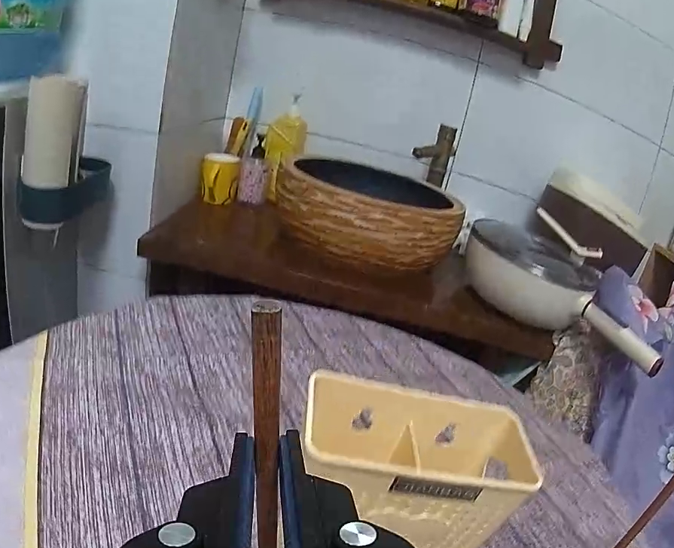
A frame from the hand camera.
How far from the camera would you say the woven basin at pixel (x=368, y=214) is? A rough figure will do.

Roughly 76 centimetres from the viewpoint.

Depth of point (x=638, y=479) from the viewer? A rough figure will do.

74 centimetres from the camera.

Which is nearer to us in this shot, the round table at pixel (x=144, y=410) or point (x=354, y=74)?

The round table at pixel (x=144, y=410) sits closer.

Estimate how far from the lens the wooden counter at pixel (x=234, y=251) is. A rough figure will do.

It's about 80 centimetres away.

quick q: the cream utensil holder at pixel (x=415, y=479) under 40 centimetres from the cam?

Yep.

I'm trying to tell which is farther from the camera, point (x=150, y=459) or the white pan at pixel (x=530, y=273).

The farther one is the white pan at pixel (x=530, y=273).

